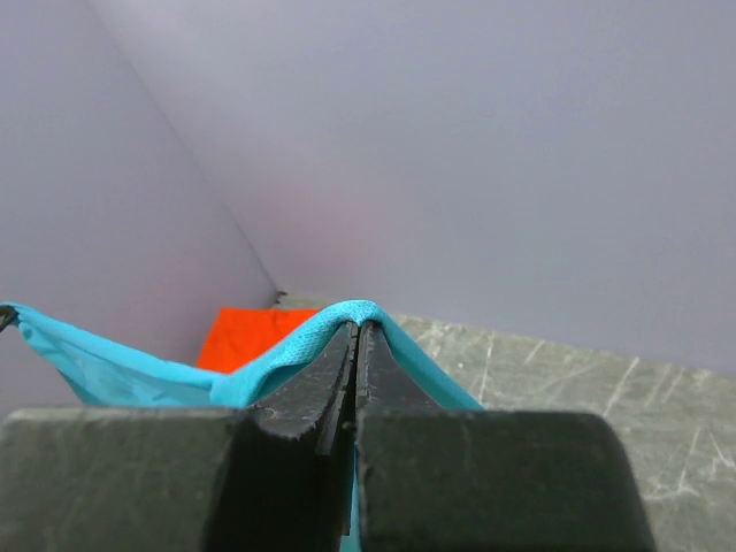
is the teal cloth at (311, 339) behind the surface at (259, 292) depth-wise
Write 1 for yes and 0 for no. 0
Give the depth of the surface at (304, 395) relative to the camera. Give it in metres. Somewhere near 0.085 metres.
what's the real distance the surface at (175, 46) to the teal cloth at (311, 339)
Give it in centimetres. approx 76.5 centimetres
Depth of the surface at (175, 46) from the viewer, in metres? Depth: 0.728 metres.
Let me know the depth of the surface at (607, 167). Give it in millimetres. 536 millimetres from the camera.
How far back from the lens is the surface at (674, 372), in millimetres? Looks like 694 millimetres.
